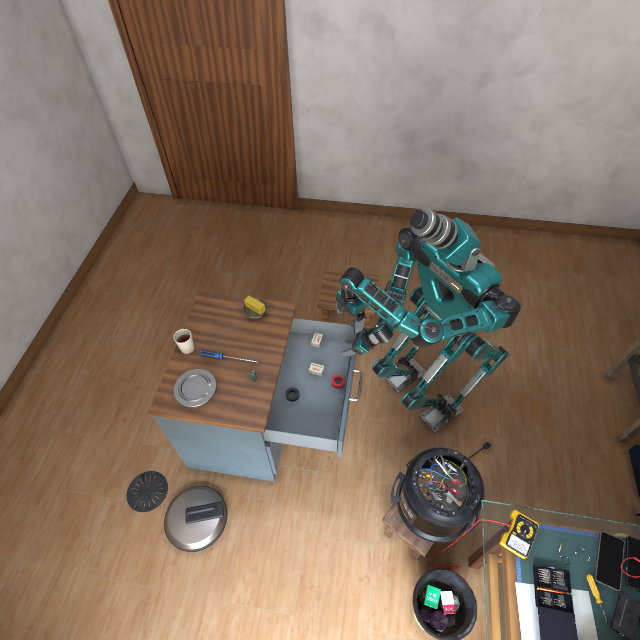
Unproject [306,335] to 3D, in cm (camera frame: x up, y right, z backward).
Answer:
(-7.3, -6.4, -225.1)

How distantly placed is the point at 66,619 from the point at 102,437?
79.3cm

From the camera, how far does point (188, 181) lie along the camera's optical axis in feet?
11.235

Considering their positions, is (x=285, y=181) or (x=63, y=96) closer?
(x=63, y=96)

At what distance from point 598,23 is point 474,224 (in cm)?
131.6

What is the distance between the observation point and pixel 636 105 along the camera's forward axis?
2539 mm

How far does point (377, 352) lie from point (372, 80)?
1524 mm

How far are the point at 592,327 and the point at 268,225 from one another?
2162 mm

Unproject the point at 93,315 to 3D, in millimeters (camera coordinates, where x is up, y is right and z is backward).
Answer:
(27, -1383, -2915)

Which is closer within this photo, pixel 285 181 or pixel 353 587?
pixel 353 587

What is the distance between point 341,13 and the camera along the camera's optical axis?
2.425 metres

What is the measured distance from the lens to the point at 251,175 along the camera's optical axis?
328.2cm

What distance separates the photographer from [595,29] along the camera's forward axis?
90.40 inches

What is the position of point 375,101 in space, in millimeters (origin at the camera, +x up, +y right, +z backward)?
(1263, 321, -2759)

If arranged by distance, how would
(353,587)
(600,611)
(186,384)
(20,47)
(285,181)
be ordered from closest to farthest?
1. (600,611)
2. (186,384)
3. (353,587)
4. (20,47)
5. (285,181)

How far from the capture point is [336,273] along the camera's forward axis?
2.627 meters

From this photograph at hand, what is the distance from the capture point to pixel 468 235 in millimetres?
1536

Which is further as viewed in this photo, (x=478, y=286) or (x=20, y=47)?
(x=20, y=47)

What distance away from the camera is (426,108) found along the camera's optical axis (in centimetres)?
274.2

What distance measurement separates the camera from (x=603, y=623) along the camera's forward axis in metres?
1.392

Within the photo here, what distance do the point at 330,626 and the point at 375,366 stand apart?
42.52 inches

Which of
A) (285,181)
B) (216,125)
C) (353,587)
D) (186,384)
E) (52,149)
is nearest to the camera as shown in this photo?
(186,384)

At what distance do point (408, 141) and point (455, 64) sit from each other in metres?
0.505
